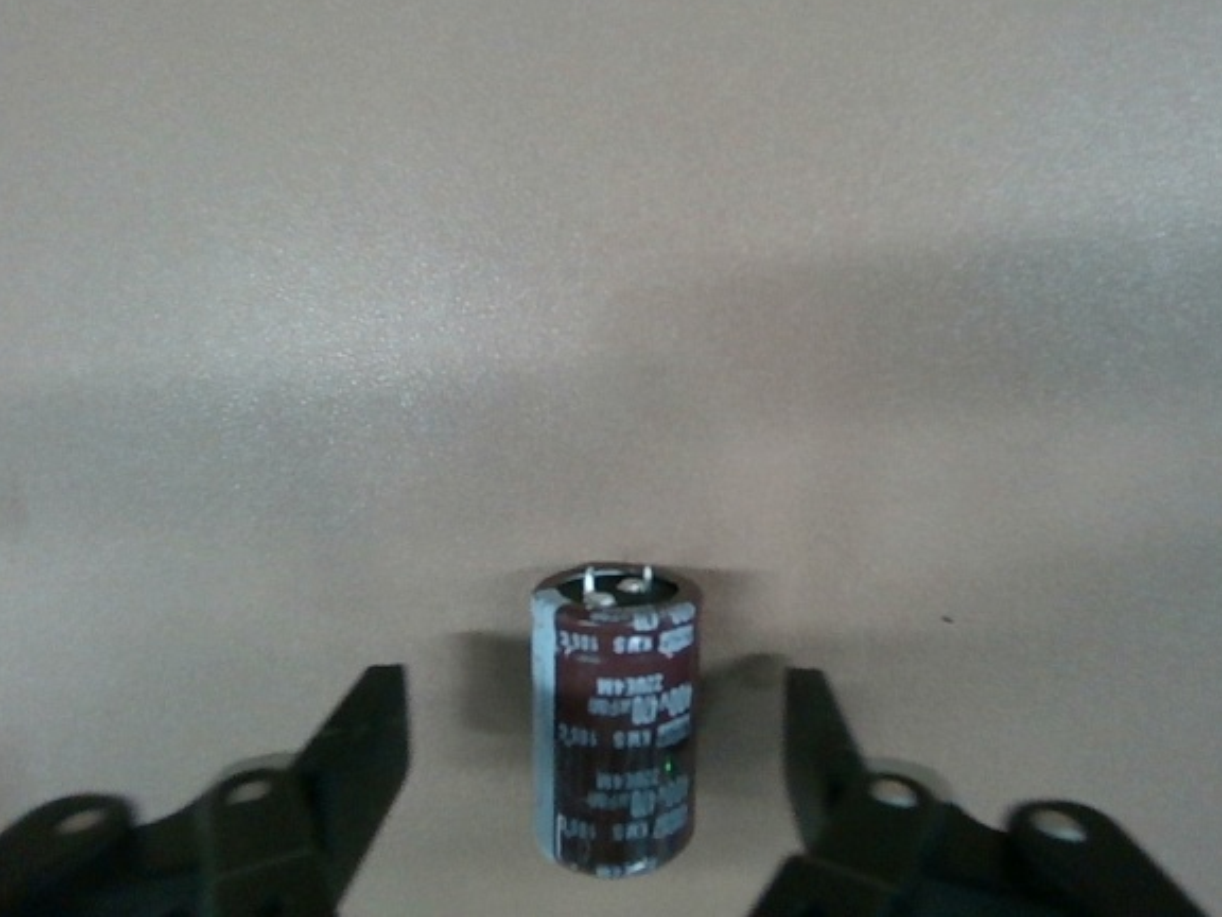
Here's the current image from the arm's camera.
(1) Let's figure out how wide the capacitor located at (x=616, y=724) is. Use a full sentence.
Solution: The breadth of the capacitor located at (x=616, y=724) is about 2.7 centimetres.
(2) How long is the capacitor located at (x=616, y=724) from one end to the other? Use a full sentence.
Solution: Measured along its longest side, the capacitor located at (x=616, y=724) is about 5.3 centimetres.
